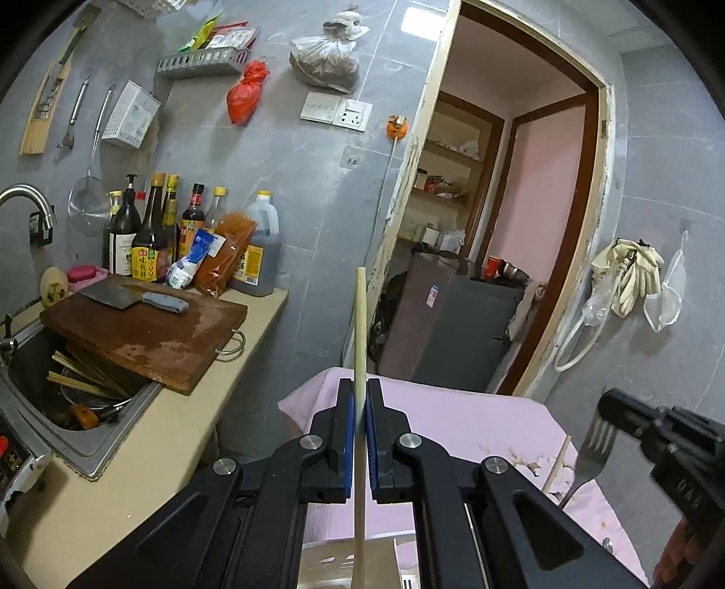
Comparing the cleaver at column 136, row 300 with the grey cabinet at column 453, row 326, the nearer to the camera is the cleaver.
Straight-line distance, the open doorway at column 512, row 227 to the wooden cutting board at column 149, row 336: 1.828 m.
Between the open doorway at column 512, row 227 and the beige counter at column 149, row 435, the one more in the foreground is the beige counter.
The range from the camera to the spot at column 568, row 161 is 0.963 m.
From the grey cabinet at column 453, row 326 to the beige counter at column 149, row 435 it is 1.194 m.
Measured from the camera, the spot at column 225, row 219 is 0.607 m away.
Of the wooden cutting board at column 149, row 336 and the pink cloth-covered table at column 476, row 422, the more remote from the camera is the pink cloth-covered table.
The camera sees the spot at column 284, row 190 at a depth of 0.646 m.
